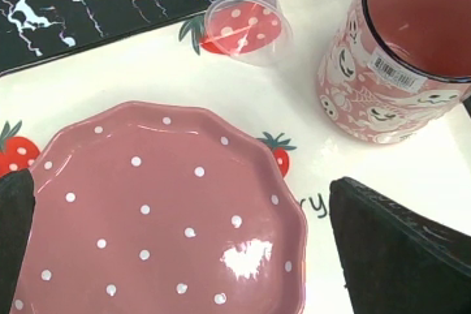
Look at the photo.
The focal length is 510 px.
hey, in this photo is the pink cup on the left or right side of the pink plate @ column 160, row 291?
Right
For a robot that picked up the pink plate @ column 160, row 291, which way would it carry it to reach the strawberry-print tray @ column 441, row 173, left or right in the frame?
Right
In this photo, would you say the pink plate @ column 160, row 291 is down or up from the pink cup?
Down
